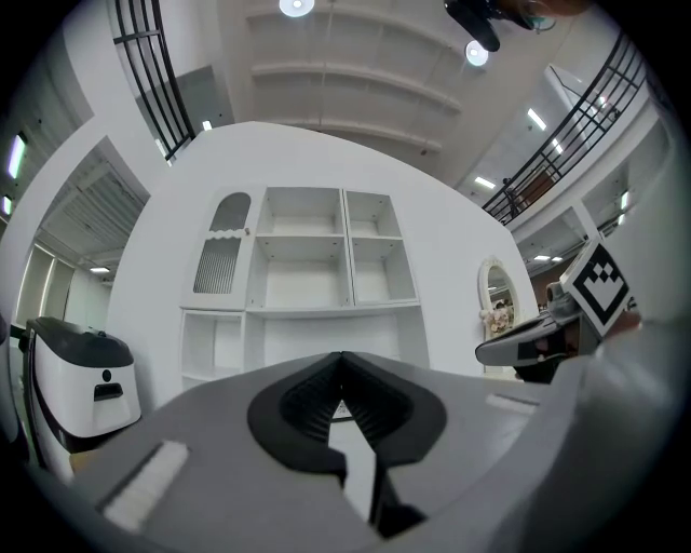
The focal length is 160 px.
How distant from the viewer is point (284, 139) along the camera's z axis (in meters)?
1.347

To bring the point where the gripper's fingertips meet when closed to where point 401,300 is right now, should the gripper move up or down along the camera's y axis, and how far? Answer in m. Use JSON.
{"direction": "down", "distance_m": 0.056}

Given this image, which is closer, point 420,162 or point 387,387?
point 387,387

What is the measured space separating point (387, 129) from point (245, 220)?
5064 mm

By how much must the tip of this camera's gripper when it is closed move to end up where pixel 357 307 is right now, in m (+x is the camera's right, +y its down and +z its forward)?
(0.052, 0.072, 0.491)

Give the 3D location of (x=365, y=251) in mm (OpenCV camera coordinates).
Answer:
(122, -120, 837)

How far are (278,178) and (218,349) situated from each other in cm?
119.9

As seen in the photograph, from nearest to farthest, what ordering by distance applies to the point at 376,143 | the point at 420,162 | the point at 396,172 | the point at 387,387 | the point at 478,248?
1. the point at 387,387
2. the point at 478,248
3. the point at 396,172
4. the point at 376,143
5. the point at 420,162

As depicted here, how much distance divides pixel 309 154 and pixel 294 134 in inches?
20.55

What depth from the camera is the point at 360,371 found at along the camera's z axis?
8.7 cm

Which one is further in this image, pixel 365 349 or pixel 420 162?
pixel 420 162

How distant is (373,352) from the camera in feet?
2.547

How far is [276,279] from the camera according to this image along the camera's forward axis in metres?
0.837

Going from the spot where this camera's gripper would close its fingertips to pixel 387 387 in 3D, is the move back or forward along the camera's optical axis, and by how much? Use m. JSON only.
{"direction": "back", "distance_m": 0.043}

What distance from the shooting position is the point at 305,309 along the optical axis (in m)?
0.569

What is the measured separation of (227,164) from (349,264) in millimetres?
1476

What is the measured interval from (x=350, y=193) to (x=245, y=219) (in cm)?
55.3

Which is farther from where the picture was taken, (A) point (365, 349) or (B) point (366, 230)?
(B) point (366, 230)

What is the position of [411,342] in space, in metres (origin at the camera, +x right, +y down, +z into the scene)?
(0.324, 0.321, 0.689)

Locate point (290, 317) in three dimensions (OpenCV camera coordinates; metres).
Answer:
(-0.226, 0.191, 0.689)

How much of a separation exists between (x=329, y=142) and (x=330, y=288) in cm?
157.9

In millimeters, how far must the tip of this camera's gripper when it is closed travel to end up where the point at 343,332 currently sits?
726

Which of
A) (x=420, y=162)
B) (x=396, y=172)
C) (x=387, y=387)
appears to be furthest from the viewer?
(x=420, y=162)

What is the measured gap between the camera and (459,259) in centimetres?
111.1

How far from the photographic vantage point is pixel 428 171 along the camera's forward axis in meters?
4.683

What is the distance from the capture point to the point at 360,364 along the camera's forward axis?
0.089 meters

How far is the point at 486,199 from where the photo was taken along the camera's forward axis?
503.2cm
